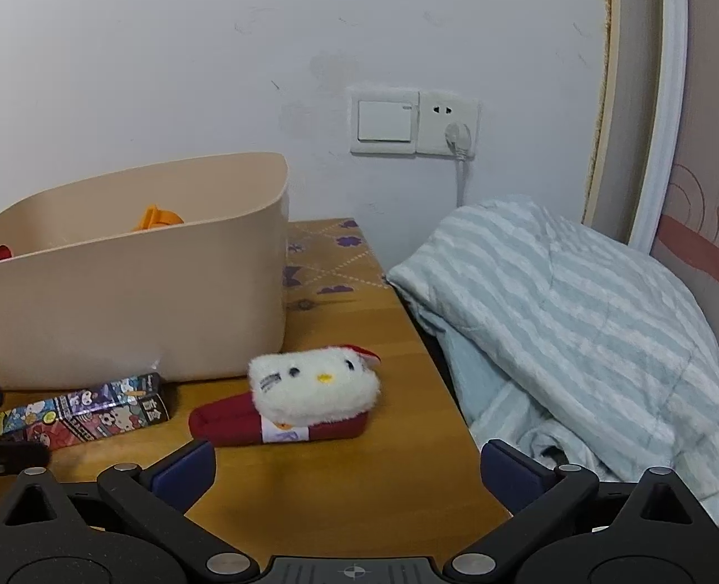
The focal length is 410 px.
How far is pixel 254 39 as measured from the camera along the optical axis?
41.5 centimetres

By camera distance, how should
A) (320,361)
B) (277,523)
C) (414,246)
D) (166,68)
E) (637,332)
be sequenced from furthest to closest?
(414,246), (166,68), (637,332), (320,361), (277,523)

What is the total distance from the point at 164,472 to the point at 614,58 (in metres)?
0.704

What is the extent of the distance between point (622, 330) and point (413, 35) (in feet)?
1.342

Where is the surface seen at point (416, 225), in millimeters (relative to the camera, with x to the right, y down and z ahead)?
(78, -93, 573)

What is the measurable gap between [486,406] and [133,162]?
0.483m

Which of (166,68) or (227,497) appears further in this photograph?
(166,68)

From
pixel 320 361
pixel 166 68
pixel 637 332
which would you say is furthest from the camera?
pixel 166 68

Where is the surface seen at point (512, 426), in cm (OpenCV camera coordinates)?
(12.2, 10.4, 30.3)

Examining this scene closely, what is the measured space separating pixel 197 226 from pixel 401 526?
180 mm

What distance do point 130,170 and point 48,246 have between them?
0.127 meters

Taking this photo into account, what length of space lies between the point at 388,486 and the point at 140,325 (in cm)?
16.9

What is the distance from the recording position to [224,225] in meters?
0.204

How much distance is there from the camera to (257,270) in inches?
9.01

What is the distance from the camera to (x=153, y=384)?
234 millimetres

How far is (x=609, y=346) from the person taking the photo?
268 millimetres

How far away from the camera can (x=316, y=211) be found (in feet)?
1.765

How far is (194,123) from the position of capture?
449 millimetres

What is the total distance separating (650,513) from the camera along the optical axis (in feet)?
0.217

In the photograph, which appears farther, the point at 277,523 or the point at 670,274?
the point at 670,274

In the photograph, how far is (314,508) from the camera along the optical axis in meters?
0.187

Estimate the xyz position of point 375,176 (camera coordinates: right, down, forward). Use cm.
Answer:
(2.0, -15.1, 52.9)

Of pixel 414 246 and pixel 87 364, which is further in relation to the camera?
pixel 414 246
